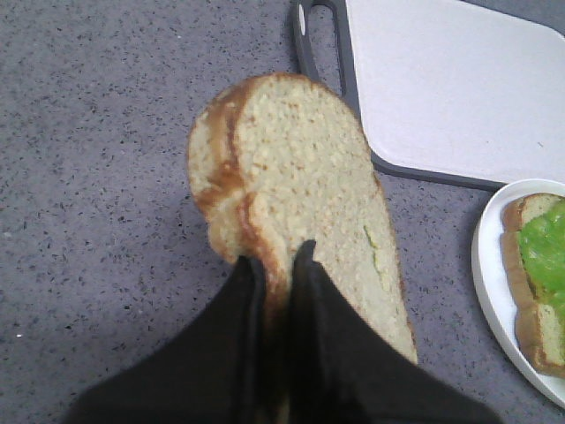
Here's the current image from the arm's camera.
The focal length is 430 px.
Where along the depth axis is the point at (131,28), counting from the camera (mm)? Approximately 330 mm.
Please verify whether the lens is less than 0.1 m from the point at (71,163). nope
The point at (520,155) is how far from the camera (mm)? It's 390 mm away.
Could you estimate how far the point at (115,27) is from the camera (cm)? It's 32.5 cm away.
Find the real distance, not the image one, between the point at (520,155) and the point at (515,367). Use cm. Around 18.9 cm.
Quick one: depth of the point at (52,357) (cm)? The depth is 21.2 cm.
